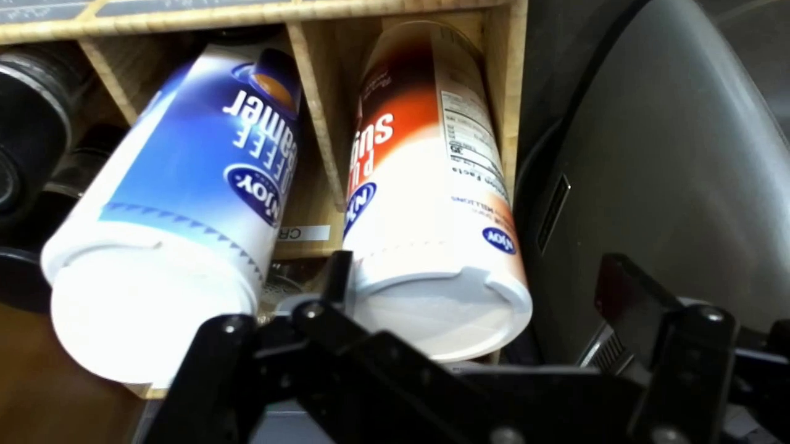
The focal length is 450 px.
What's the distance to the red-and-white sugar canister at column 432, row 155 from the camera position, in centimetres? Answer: It's roughly 18.4 centimetres from the lens.
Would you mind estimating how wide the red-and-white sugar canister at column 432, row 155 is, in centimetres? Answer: Around 6.8 centimetres, I'd say.
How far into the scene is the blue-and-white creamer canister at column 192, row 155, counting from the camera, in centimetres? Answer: I'd say 17.5 centimetres.
